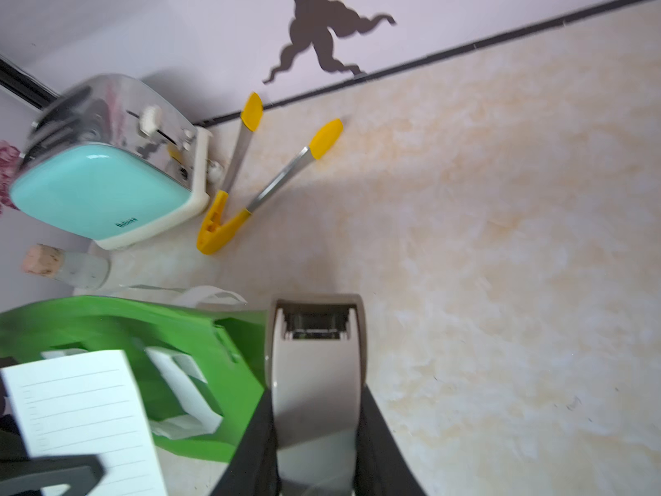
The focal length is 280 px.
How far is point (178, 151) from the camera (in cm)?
47.6
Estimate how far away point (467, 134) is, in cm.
38.6
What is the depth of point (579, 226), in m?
0.301
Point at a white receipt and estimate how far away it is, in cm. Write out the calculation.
Position in the image: (75, 397)
Endpoints: (26, 447), (145, 415)
Span in the image = sqrt((145 - 26)^2 + (447 - 415)^2) = 123 px
Actual span: about 7.2 cm
Depth = focal length * actual span / span in the image = 280 * 7.2 / 123 = 16.4 cm
